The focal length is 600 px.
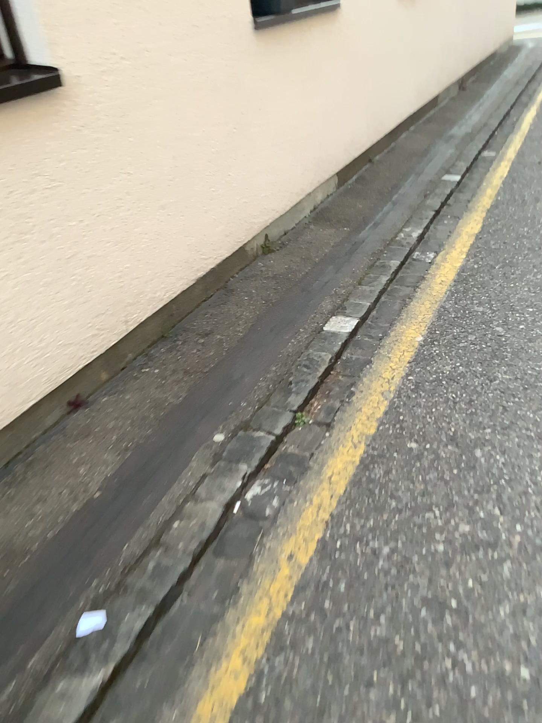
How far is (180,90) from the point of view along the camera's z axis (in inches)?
95.7

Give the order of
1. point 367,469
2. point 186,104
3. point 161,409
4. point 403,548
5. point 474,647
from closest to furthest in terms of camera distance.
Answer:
point 474,647 < point 403,548 < point 367,469 < point 161,409 < point 186,104

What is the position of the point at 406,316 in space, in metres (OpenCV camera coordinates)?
(0.60, -0.16, 2.62)

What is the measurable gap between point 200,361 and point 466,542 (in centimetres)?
123

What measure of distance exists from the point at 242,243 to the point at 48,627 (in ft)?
7.03

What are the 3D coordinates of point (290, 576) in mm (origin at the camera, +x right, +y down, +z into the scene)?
(52, 555, 1495)

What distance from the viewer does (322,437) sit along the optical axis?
1977 millimetres

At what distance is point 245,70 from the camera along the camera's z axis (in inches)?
113

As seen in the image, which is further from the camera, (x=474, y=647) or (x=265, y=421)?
(x=265, y=421)

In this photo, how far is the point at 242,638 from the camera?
1362 millimetres

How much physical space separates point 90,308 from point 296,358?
31.3 inches

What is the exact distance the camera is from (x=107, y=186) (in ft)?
6.98

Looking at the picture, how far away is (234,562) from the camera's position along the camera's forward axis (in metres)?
1.57

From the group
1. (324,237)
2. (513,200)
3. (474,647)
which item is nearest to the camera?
(474,647)

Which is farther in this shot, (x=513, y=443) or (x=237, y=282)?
(x=237, y=282)

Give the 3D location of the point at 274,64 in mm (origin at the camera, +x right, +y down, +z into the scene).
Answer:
(21, -1497, 3107)

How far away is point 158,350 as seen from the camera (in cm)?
246

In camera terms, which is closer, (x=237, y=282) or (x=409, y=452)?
(x=409, y=452)

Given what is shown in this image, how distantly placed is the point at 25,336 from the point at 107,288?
0.41 meters

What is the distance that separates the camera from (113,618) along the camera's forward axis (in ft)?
4.61

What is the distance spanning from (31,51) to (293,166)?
1.96 metres

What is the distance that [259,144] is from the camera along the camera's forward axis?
3.13 meters

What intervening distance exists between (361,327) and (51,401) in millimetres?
1285
